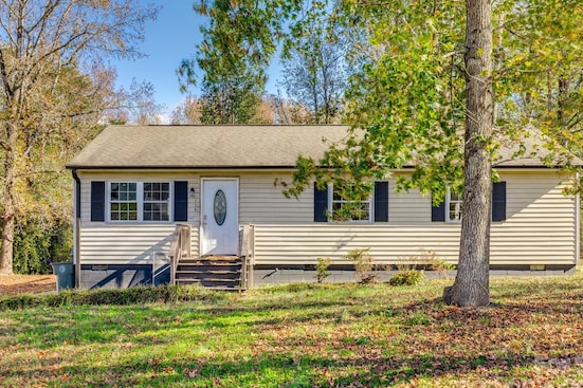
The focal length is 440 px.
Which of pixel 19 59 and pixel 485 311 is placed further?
pixel 19 59

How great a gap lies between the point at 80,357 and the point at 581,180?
6.98 metres

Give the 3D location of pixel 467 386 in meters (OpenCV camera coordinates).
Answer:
(1.54, 1.69, 3.84)

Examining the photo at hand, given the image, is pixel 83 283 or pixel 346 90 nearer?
pixel 346 90

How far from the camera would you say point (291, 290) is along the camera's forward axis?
10.4m

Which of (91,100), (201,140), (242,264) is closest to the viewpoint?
(242,264)

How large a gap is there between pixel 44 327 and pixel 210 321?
101 inches

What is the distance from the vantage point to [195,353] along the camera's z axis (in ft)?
17.1

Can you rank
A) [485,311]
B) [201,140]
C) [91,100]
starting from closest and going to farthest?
[485,311]
[201,140]
[91,100]

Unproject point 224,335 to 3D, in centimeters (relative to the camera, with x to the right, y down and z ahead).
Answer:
(-89, 191, 600)

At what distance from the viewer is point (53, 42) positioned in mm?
17132

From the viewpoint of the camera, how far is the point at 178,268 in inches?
435

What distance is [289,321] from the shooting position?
6.58 metres

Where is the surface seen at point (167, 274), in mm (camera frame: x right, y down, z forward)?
(-3273, 2129, 11839)

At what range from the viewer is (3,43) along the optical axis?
1689cm

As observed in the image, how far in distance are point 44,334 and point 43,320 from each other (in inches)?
44.9

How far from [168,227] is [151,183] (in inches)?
50.7

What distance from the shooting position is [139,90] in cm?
2151

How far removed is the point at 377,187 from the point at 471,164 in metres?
5.35

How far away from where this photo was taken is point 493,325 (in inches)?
219

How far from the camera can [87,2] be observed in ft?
56.4

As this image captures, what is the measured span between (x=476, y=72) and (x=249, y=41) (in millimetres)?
3342

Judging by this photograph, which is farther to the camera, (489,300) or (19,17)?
(19,17)
